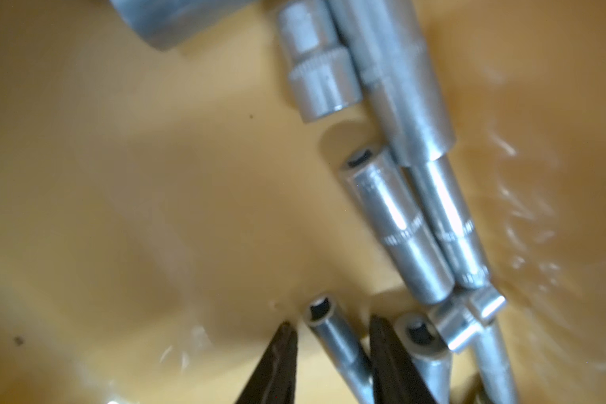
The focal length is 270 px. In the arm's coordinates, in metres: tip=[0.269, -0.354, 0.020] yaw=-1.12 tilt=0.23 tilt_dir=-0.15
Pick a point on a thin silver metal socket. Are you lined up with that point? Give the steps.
Thin silver metal socket: at (334, 338)
Going straight down, the gripper lands at: (338, 322)
Error right in the image ≈ -0.003 m
Error up in the image ≈ 0.004 m
Image right, in the arm's axes = (cos(yaw), sin(yaw)) = (cos(-1.12), sin(-1.12)) = (0.436, -0.900)
Image up, in the arm's axes = (-sin(yaw), cos(yaw)) = (0.900, 0.436)
Move = error right · image right + error up · image up = -0.003 · (0.436, -0.900) + 0.004 · (0.900, 0.436) = (0.002, 0.004) m
Target = tip + move = (0.269, -0.354) + (0.002, 0.004) = (0.271, -0.350) m
Length of the move = √(0.002² + 0.004²) = 0.004 m
Lined up (within 0.02 m)? 0.004 < 0.02, so yes
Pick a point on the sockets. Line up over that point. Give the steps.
Sockets: at (397, 229)
Going straight down, the gripper lands at: (338, 322)
Error right in the image ≈ 0.016 m
Error up in the image ≈ 0.039 m
Image right, in the arm's axes = (cos(yaw), sin(yaw)) = (cos(-1.12), sin(-1.12)) = (0.436, -0.900)
Image up, in the arm's axes = (-sin(yaw), cos(yaw)) = (0.900, 0.436)
Move = error right · image right + error up · image up = 0.016 · (0.436, -0.900) + 0.039 · (0.900, 0.436) = (0.042, 0.003) m
Target = tip + move = (0.269, -0.354) + (0.042, 0.003) = (0.311, -0.351) m
Length of the move = √(0.042² + 0.003²) = 0.042 m
Already lined up (within 0.02 m)? 0.042 ≥ 0.02, so no
